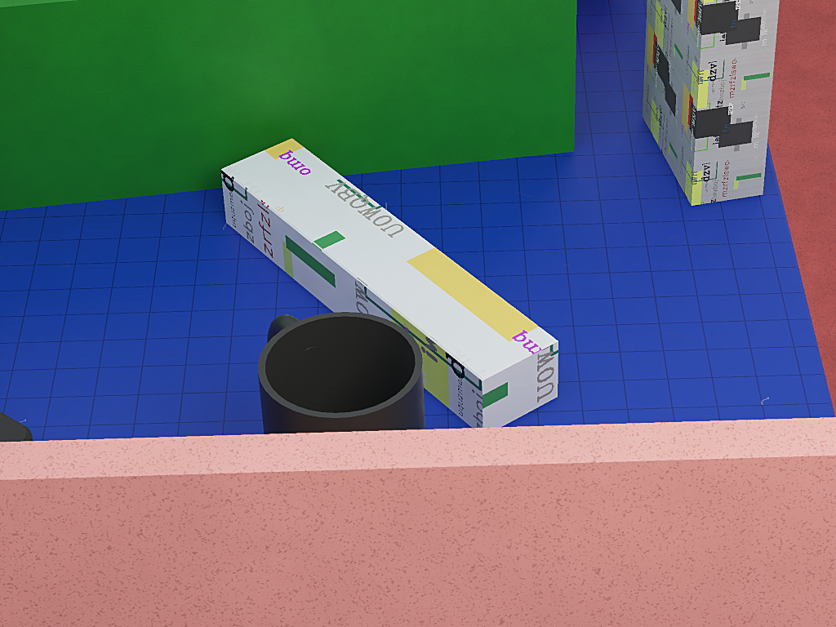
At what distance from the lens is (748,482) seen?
0.766 meters

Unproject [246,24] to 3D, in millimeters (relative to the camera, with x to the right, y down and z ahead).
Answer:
(-86, -144, 1079)

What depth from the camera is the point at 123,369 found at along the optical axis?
1.024 meters

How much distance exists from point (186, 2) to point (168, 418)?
0.214m

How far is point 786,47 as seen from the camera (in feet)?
9.566

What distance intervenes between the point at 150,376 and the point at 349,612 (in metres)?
0.250

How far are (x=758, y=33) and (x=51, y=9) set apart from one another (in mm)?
346

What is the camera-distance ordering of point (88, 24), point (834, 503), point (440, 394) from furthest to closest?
point (88, 24), point (440, 394), point (834, 503)

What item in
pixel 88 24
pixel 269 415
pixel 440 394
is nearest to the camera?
pixel 269 415

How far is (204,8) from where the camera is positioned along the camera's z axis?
3.512 ft

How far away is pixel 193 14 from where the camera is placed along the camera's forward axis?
1.072 meters

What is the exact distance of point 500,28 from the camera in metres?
1.101

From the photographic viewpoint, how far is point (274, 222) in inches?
41.93

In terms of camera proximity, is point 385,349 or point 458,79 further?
point 458,79

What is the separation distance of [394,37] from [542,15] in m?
0.076

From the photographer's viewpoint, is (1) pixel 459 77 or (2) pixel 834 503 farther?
(1) pixel 459 77

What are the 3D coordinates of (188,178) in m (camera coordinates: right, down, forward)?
(-0.120, -0.071, 1.131)

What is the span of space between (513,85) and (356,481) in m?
0.408

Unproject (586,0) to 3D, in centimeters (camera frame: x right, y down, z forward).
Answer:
(10.0, -18.5, 127.7)

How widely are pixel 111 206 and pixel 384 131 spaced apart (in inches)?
5.80

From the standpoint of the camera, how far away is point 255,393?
1.008m

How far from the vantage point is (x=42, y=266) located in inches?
42.88
